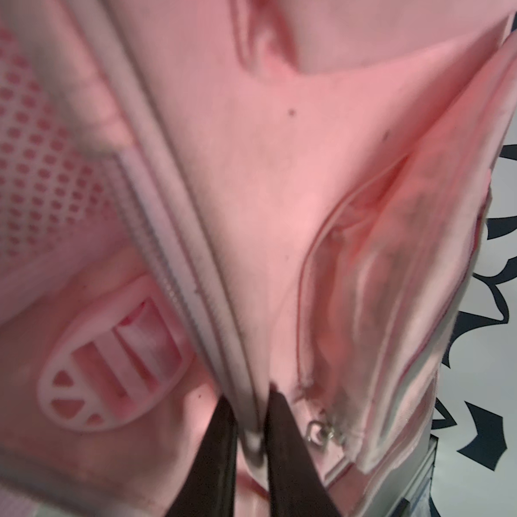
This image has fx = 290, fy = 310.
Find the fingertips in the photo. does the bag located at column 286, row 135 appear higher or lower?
higher
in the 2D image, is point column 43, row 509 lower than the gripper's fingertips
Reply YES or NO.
YES
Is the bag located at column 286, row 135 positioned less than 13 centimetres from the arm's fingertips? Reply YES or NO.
YES
